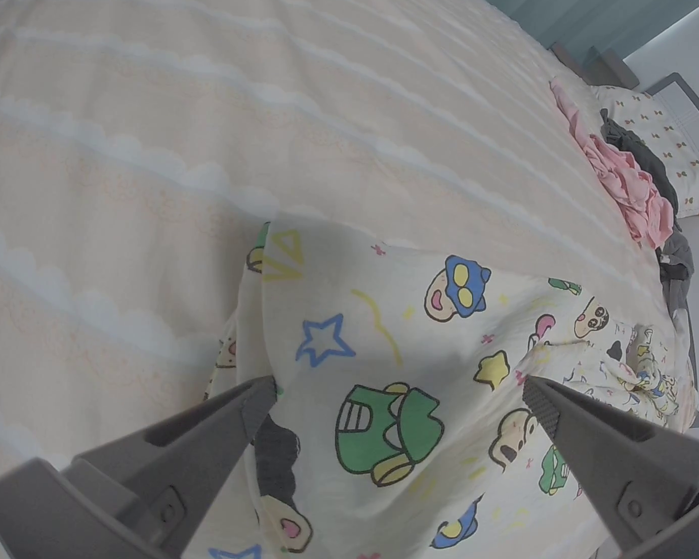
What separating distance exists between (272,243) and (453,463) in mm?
114

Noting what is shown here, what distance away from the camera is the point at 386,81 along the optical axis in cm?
18.9

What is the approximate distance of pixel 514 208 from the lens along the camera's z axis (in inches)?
7.91

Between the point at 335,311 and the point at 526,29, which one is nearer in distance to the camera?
the point at 335,311

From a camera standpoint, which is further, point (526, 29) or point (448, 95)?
point (526, 29)

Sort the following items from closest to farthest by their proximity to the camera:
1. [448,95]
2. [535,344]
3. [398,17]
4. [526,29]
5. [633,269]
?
1. [535,344]
2. [448,95]
3. [398,17]
4. [633,269]
5. [526,29]

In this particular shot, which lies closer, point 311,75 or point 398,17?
point 311,75

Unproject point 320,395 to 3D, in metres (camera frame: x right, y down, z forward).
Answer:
(-0.013, 0.048, 0.106)

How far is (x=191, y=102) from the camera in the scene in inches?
5.06

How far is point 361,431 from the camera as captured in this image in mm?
105

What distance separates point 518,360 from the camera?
121mm

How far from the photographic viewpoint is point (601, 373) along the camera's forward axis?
0.169 m

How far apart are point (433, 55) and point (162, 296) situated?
1.143 feet

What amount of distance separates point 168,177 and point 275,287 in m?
0.085

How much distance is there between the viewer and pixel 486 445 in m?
0.091

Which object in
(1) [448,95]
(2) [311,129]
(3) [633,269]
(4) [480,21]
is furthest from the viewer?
(4) [480,21]

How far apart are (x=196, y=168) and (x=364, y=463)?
15.7 centimetres

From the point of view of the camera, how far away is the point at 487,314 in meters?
0.148

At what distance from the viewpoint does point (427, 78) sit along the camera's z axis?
0.701 ft

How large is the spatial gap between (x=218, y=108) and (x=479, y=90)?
11.57 inches

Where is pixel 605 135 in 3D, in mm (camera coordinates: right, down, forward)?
(752, -424, 477)

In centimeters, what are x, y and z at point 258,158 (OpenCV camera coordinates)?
(-5.2, -6.5, 13.5)

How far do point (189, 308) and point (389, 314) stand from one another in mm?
88
